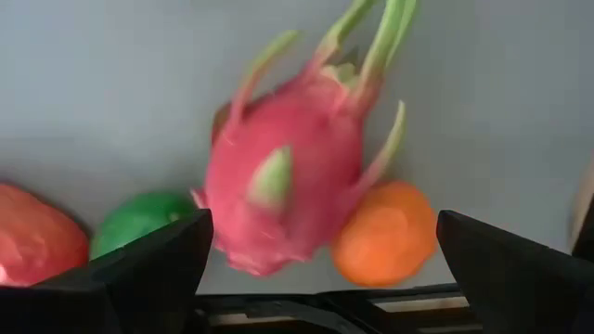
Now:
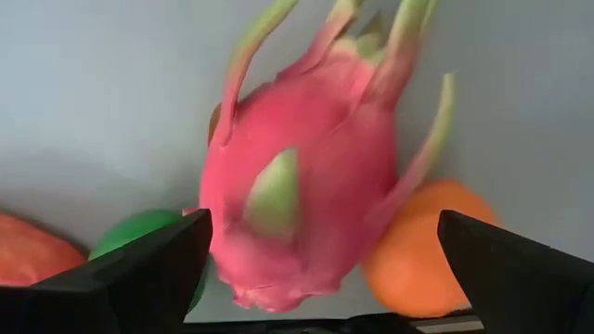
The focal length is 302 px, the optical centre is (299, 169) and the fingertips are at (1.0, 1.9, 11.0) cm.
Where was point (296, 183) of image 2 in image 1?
[289, 173]
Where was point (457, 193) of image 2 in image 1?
[407, 191]
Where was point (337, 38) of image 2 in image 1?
[323, 65]
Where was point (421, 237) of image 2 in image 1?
[378, 222]
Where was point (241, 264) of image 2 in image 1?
[238, 233]
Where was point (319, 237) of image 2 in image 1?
[302, 214]
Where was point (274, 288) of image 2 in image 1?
[261, 252]
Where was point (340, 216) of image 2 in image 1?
[318, 200]
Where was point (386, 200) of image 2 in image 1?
[352, 190]
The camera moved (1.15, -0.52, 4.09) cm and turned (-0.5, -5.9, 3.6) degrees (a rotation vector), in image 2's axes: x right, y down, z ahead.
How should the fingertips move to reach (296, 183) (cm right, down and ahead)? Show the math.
In image 1: (289, 173)
Lens distortion: small
With the camera's turn undone = (289, 173) rotated by (0.5, 5.9, -3.6) degrees = (320, 170)
Shift in x = 320 - 296 = 24 px
Pixels from centre = 320 - 299 = 21 px
Depth = (focal length · move right - pixels from centre · move ahead) / shift = (302 · 1.15 - 21 · 4.09) / 24 = (347.3 - 85.89) / 24 = 261.41 / 24 = 10.9 cm
Right of the camera = (x - centre x) · depth / focal length = (296 - 299) · 10.9 / 302 = -0.1 cm
Down from the camera = (y - centre y) · depth / focal length = (183 - 169) · 10.9 / 302 = 0.5 cm
From the fingertips = (right, down, depth) - fingertips = (-0.1, 0.5, 10.9) - (1.0, 1.9, 11.0) = (-1.1, -1.4, -0.1) cm
Between the fingers? maybe
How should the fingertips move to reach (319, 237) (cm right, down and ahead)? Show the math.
In image 1: (302, 214)
Lens distortion: small
With the camera's turn undone = (302, 214) rotated by (0.5, 5.9, -3.6) degrees = (336, 210)
Shift in y = 210 - 237 = -27 px
Pixels from centre = 210 - 169 = 41 px
Depth = (focal length · move down - pixels from centre · move ahead) / shift = (302 · (-0.52) - 41 · 4.09) / (-27) = (-157.04 - 167.69) / (-27) = -324.73 / (-27) = 12.0 cm
Right of the camera = (x - centre x) · depth / focal length = (319 - 299) · 12.0 / 302 = 0.8 cm
Down from the camera = (y - centre y) · depth / focal length = (237 - 169) · 12.0 / 302 = 2.7 cm
From the fingertips = (right, down, depth) - fingertips = (0.8, 2.7, 12.0) - (1.0, 1.9, 11.0) = (-0.2, 0.8, 1.0) cm
Between the fingers? maybe
